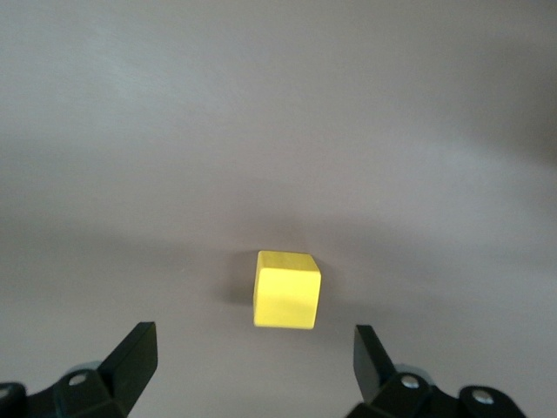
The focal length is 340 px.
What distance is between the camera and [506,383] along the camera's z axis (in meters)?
0.348

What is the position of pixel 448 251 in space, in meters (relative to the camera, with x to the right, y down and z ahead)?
(0.160, 0.039, 0.318)

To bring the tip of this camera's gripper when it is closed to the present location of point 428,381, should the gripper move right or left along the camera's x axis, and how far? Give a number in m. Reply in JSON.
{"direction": "right", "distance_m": 0.058}

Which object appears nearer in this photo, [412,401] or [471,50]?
[412,401]

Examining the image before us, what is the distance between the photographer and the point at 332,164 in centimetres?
29.8

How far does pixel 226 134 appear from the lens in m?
0.288

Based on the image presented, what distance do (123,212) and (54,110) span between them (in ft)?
0.328

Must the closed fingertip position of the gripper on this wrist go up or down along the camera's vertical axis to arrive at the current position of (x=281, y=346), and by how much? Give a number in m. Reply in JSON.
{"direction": "down", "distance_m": 0.073}

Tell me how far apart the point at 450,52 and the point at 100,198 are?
327 mm

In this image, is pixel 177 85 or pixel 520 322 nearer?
pixel 177 85

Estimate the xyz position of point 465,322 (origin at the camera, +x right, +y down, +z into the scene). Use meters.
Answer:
(0.184, 0.112, 0.333)

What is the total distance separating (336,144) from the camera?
29.5 centimetres

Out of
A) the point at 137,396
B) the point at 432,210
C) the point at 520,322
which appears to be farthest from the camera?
the point at 520,322

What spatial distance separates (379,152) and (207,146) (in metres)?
0.150

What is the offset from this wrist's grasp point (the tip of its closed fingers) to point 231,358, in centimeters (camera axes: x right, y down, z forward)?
(-3.8, 8.5, 16.3)

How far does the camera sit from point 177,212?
29.8cm

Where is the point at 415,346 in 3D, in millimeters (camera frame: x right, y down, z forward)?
(135, 136, 335)

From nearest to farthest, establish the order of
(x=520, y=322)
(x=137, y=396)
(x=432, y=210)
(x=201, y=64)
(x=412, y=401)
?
(x=412, y=401), (x=137, y=396), (x=201, y=64), (x=432, y=210), (x=520, y=322)

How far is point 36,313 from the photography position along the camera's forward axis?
1.014 feet

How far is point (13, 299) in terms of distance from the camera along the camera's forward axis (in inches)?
12.02

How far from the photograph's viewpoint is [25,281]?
303 mm

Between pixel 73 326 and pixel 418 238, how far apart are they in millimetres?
334

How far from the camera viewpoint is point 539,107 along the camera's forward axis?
298mm

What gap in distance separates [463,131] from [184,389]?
35.9cm

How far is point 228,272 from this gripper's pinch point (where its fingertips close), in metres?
0.152

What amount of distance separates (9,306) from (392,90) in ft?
1.295

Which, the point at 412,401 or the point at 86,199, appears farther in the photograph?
the point at 86,199
